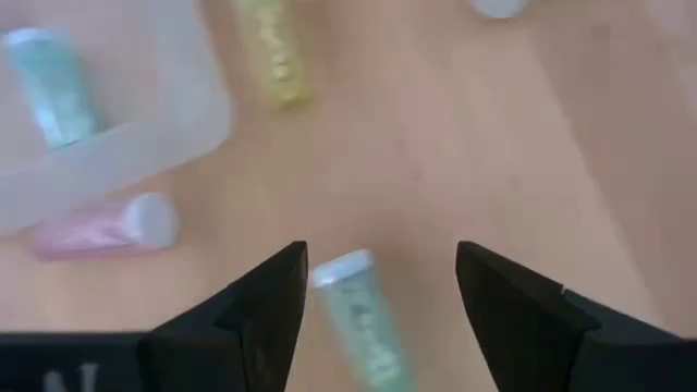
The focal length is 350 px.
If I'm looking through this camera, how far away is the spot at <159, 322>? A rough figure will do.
Around 18 centimetres

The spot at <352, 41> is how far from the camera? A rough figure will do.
Around 17 centimetres

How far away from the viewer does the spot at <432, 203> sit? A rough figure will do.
Around 16 centimetres

